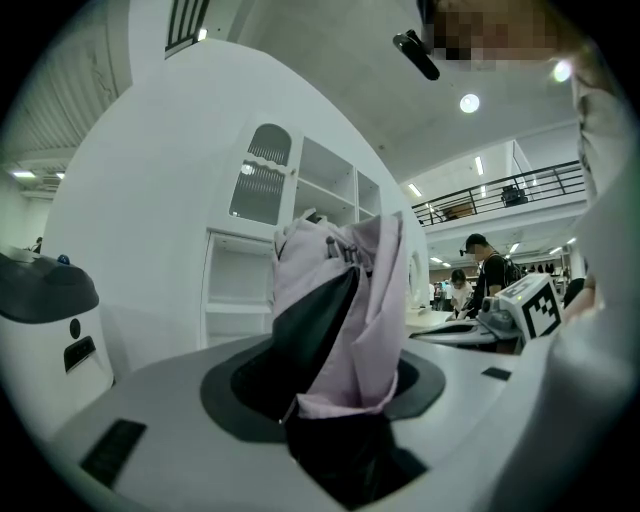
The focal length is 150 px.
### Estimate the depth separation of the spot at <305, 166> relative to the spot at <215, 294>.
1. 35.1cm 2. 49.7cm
1. 35.1cm

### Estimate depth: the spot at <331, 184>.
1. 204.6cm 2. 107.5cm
2. 107.5cm

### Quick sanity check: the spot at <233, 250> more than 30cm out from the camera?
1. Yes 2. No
1. Yes

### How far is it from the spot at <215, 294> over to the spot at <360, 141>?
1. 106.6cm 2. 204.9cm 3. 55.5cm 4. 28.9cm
2. 204.9cm

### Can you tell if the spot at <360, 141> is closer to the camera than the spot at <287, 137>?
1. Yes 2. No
2. No

